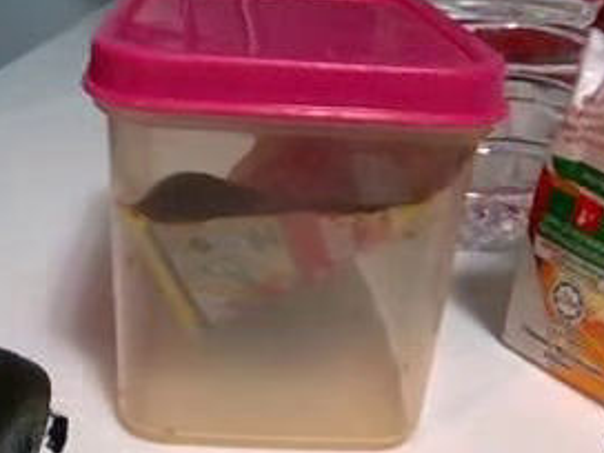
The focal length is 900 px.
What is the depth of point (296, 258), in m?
0.14
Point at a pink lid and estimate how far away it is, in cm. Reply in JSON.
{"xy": [296, 56], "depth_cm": 13.0}
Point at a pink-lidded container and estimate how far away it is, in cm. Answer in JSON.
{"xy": [296, 123], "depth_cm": 12.8}
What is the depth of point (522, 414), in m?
0.17
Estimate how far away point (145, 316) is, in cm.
14.9
